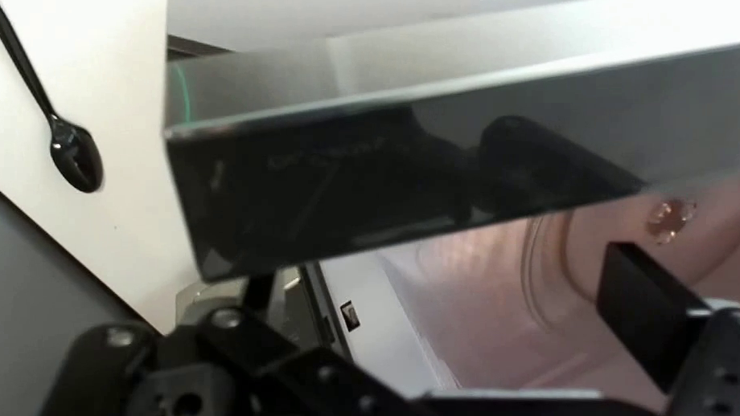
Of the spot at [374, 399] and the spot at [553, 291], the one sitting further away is the spot at [553, 291].
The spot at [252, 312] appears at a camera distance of 119 millimeters.
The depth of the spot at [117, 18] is 348 millimeters.
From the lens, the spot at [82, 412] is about 87 millimeters away.
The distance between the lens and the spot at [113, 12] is 345 millimeters.
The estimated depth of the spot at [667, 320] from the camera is 135 millimeters.
